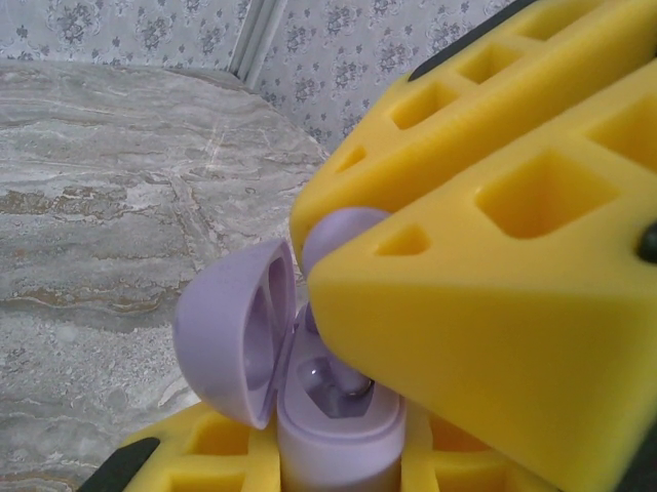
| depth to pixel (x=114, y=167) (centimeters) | 38.6 |
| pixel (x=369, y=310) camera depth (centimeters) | 4.5 |
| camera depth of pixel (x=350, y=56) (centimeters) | 68.0 |
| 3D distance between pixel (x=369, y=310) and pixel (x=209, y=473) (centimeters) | 3.3 |
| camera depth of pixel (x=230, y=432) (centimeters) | 6.8 |
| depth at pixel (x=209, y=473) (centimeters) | 5.5 |
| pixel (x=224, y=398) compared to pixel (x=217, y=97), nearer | pixel (x=224, y=398) |
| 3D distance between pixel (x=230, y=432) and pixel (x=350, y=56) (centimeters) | 70.9 |
